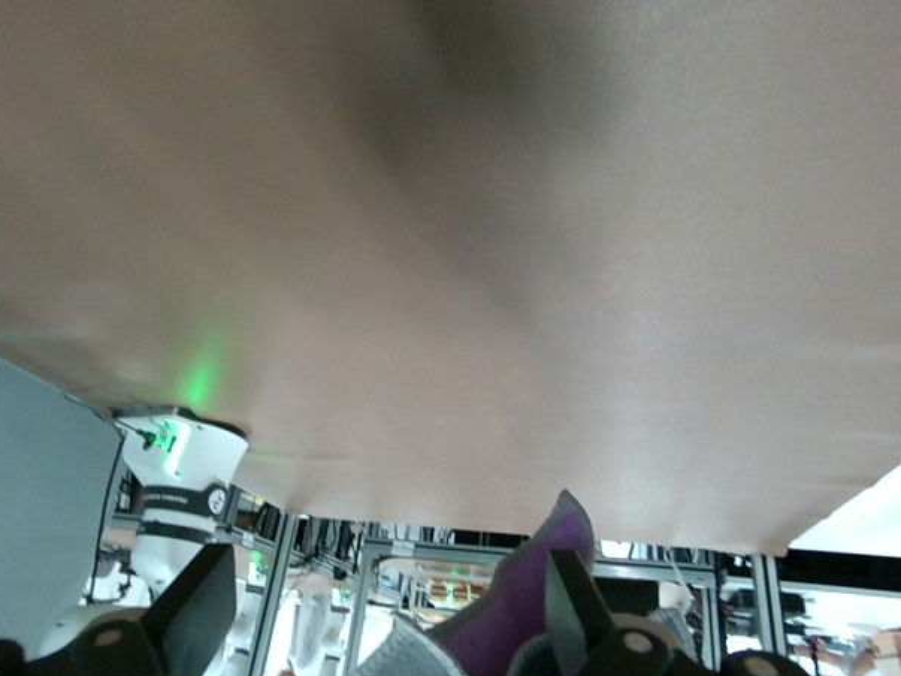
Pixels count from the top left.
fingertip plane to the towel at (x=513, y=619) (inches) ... 2
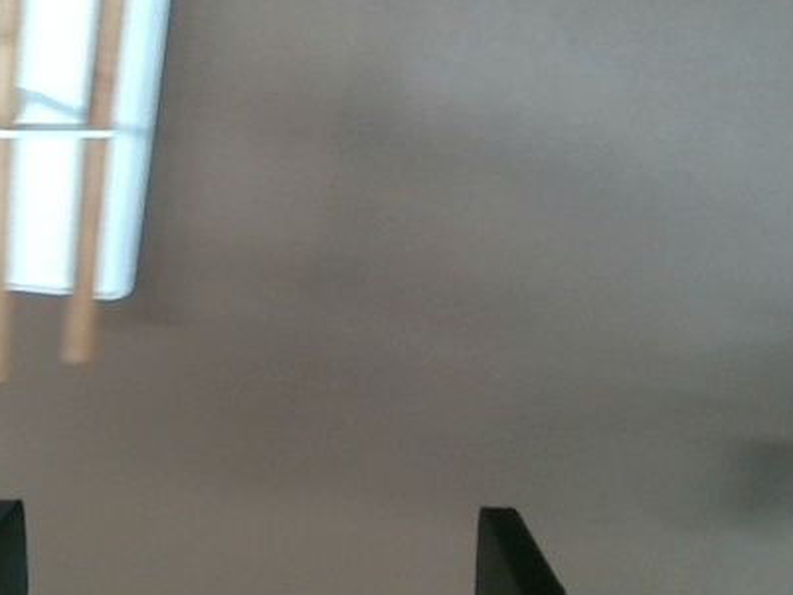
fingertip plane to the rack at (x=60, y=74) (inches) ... 11
